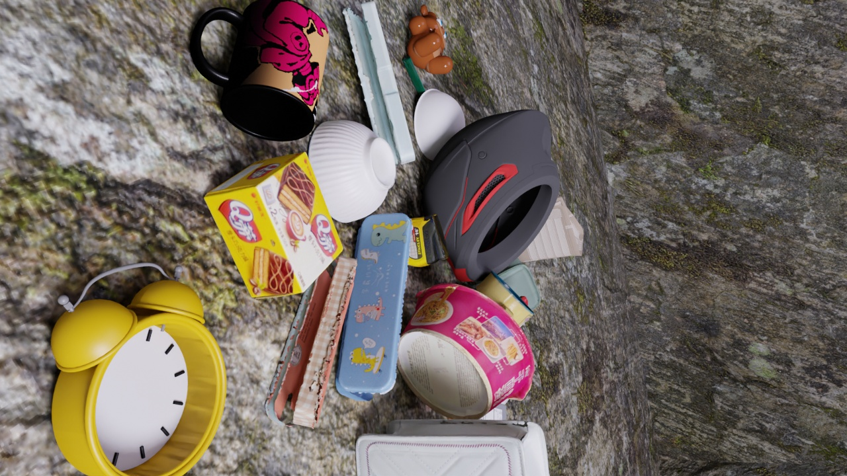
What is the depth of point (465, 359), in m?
0.717
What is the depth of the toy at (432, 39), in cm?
92.6
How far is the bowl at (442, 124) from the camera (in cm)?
93.0
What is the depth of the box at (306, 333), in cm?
60.5
